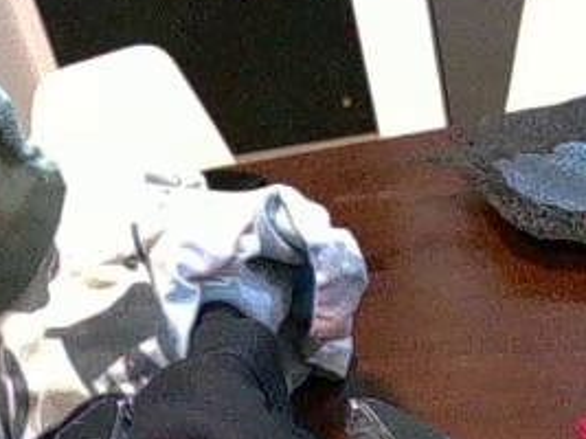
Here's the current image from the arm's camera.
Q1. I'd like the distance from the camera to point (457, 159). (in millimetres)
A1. 623

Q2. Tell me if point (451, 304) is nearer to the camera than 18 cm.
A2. No.

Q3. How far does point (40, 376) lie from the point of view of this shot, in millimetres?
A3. 265

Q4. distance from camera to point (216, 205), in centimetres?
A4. 34.2

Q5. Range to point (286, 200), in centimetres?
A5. 36.0

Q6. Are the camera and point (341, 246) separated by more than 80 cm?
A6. No.

